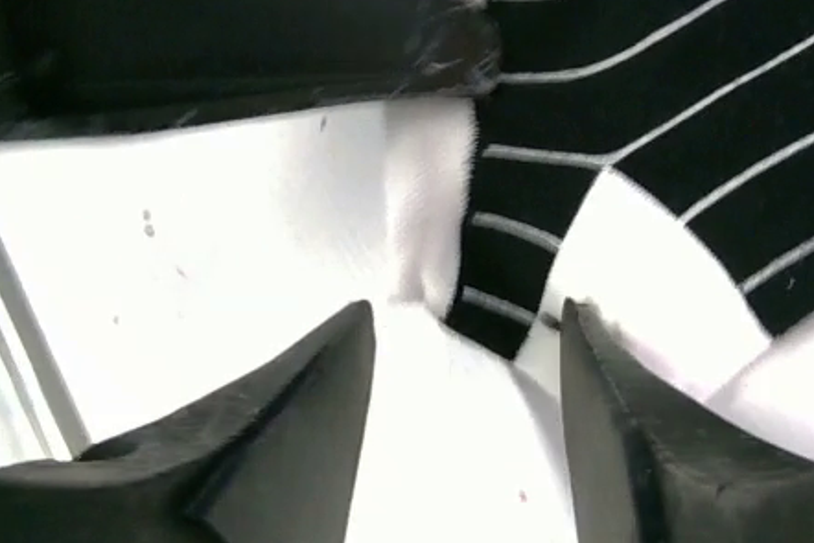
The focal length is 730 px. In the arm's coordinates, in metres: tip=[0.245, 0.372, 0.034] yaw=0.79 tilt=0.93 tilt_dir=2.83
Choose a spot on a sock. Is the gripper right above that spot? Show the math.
Sock: pixel (813, 52)
Where the gripper would land: (498, 312)
Offset right in the picture ≈ 0.062 m
Offset up in the picture ≈ 0.052 m
Picture right, in the arm's axes = (cos(yaw), sin(yaw)) = (cos(0.79), sin(0.79)) = (0.704, 0.710)
Picture up, in the arm's axes = (-sin(yaw), cos(yaw)) = (-0.710, 0.704)
Move = offset right × picture right + offset up × picture up = 0.062 × (0.704, 0.710) + 0.052 × (-0.710, 0.704) = (0.007, 0.081) m
Target = tip + move = (0.245, 0.372) + (0.007, 0.081) = (0.252, 0.453) m
Length of the move = √(0.007² + 0.081²) = 0.081 m
Lined up (within 0.02 m)? 0.081 ≥ 0.02, so no
